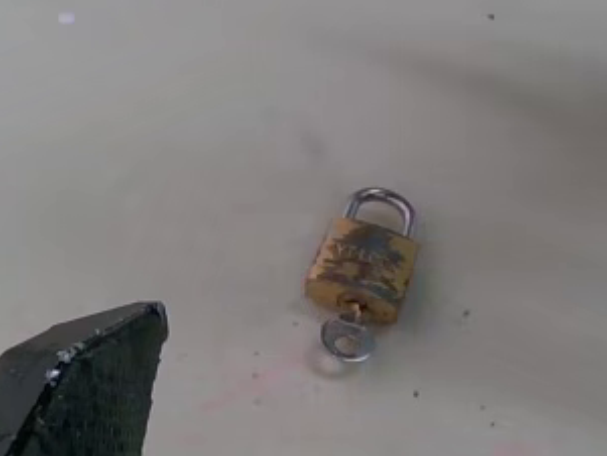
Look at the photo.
Query: Measure the key at (347, 339) to the padlock at (366, 263), straight line.
Result: About 2.0 centimeters
Query: So how far away from us is pixel (529, 33) in this picture?
Result: About 29.8 centimeters
Query: What's the 3D distance pixel (327, 263) to pixel (436, 380)?
Result: About 3.7 centimeters
